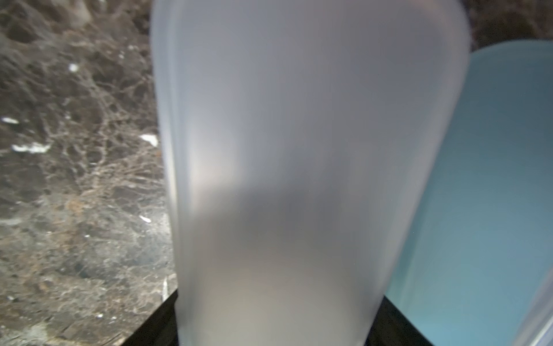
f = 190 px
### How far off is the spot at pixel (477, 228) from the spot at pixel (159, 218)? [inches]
Roughly 6.8 inches in a straight line.

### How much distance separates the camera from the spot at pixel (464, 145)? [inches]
3.7 inches from the camera.

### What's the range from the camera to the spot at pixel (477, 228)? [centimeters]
Estimated at 10.5 centimeters.

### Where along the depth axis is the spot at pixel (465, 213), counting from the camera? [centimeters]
Estimated at 10.3 centimeters.

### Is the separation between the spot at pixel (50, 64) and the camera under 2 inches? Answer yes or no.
no

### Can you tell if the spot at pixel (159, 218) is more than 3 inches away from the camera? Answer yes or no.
yes

